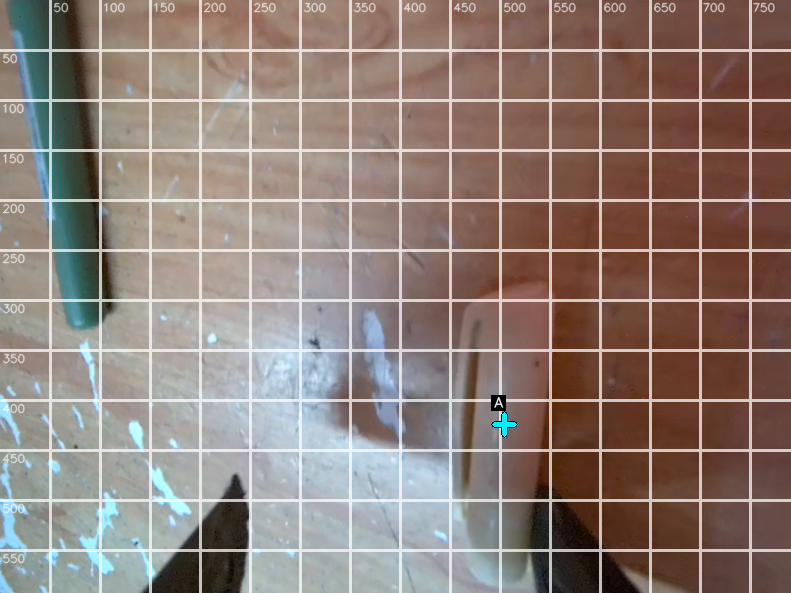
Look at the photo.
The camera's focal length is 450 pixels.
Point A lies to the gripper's right.
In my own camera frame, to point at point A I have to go up.
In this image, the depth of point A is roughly 83 millimeters.
